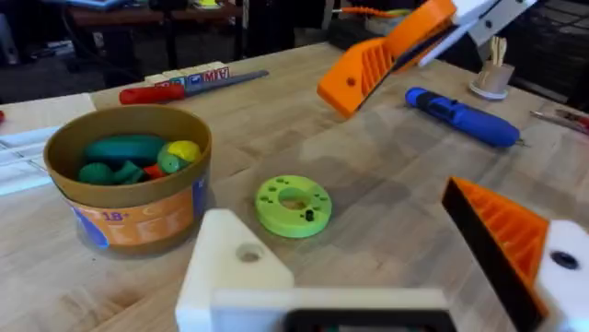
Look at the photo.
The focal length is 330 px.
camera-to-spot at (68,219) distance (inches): 13.8
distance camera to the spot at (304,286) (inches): 12.6
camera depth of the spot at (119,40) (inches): 53.8
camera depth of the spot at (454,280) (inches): 13.6
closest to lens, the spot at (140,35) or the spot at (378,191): spot at (378,191)
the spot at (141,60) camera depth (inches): 111.6
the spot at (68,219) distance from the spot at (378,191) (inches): 14.2
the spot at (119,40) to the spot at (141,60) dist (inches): 63.8
